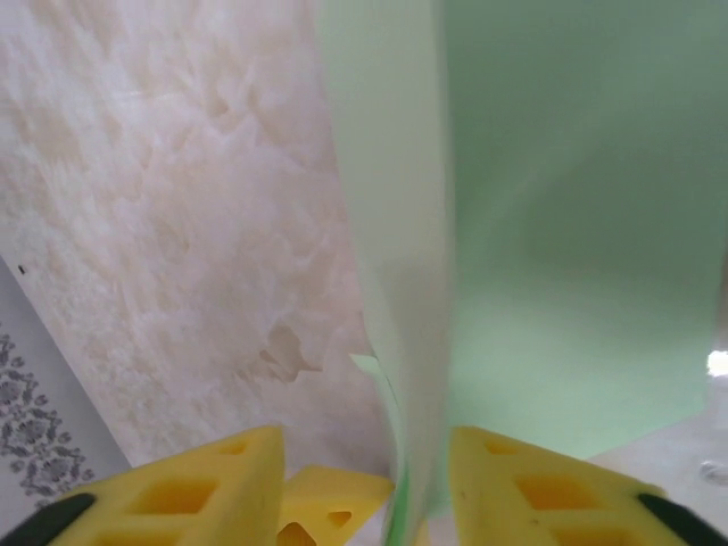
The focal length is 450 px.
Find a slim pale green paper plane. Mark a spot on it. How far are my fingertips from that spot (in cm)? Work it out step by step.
Where the fingertips would meet: at (367, 446), depth ≈ 9.3 cm
Slim pale green paper plane: at (587, 107), depth ≈ 9.0 cm
Ahead = object depth - fingertip depth = 9.0 - 9.3 = -0.3 cm
Right of the fingertips ≈ 4.5 cm
Down from the fingertips ≈ -7.0 cm
Straight-line distance = sqrt(ahead^2 + right^2 + down^2) = sqrt((-0.3)^2 + 4.5^2 + (-7.0)^2) = 8.3 cm
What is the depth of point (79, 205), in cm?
30.8
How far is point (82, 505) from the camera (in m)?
0.06
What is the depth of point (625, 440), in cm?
11.3
